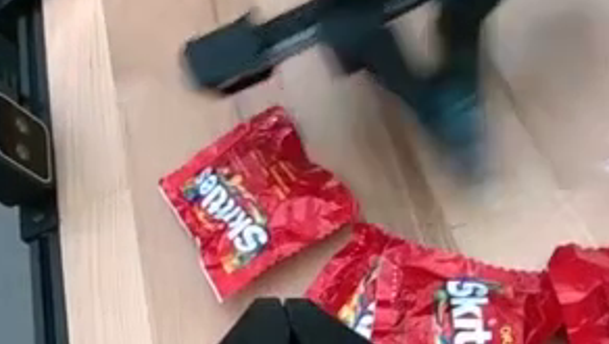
Q: Tell me: point <566, 322> or point <9, 201>, which is nearer the camera? Use a full sentence.
A: Measured from the camera, the closer of point <566, 322> and point <9, 201> is point <566, 322>.
Q: How far apart are point <9, 201> and point <585, 274> in real space, point to point? Use a full sentence.
A: The segment joining point <9, 201> and point <585, 274> has a length of 27.3 centimeters.
Q: Measure point <232, 267> to point <566, 322>, straight line. Use a full sentence.
A: Point <566, 322> lies at a distance from point <232, 267> of about 13.3 centimeters.
Q: In terms of depth, which comes first from the camera: point <232, 267> or point <585, 274>? Use a full sentence.
A: In the comparison between point <232, 267> and point <585, 274>, the closer to the camera is point <585, 274>.
Q: Which sits in front relative to the camera, point <409, 59> or point <570, 9>? Use a full sentence.
A: In the depth comparison of point <409, 59> and point <570, 9>, the closer one is point <409, 59>.
Q: how far is it point <570, 9> to point <71, 215>
Use a full sentence.
A: The real-world distance between point <570, 9> and point <71, 215> is approximately 26.3 centimeters.
Q: 20 centimeters: is point <71, 215> farther than that from the camera? Reply YES or NO.
A: YES.
